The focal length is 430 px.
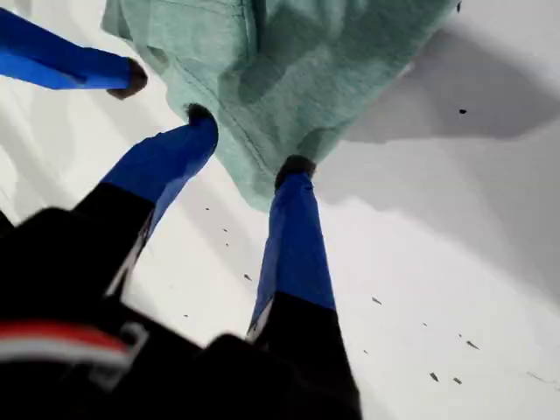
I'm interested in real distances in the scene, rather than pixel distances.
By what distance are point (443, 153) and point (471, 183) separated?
0.013 meters

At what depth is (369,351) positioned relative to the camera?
0.705 ft

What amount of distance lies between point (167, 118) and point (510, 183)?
16.7 centimetres

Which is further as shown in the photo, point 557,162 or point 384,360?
point 384,360

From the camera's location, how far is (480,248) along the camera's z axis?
14.9 cm

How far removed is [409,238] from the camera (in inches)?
6.52

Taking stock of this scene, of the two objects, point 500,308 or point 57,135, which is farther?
point 57,135

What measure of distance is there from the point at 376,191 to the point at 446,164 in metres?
0.030

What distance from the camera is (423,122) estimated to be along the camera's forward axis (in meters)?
0.140

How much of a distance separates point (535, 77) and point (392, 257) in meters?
0.085

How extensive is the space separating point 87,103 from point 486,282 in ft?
0.824

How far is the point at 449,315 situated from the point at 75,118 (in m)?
0.266

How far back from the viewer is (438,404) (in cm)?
20.1

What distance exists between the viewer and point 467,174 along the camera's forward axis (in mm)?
139

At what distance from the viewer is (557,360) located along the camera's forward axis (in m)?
0.151

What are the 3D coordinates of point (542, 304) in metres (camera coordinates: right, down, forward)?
(0.088, 0.032, 0.144)

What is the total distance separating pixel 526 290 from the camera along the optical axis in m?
0.145

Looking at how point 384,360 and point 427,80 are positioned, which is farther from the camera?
point 384,360

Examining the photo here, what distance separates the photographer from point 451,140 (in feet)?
0.450

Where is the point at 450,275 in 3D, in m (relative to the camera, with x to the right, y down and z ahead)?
(0.065, 0.024, 0.162)

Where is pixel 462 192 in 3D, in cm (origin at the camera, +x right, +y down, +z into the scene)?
(6.1, -0.6, 14.3)

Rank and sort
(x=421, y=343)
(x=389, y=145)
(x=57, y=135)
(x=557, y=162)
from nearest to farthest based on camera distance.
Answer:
(x=557, y=162), (x=389, y=145), (x=421, y=343), (x=57, y=135)

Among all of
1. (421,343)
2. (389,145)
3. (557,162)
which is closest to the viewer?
(557,162)
